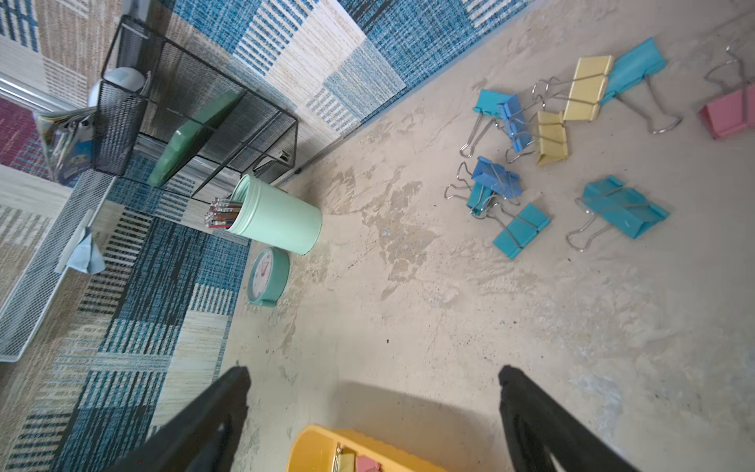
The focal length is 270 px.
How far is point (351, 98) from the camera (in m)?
0.555
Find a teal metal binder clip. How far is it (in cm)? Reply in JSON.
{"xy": [643, 61], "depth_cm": 23.8}
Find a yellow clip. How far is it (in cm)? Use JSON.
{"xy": [593, 67], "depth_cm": 24.2}
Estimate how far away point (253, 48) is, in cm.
47.9
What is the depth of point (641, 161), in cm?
22.7
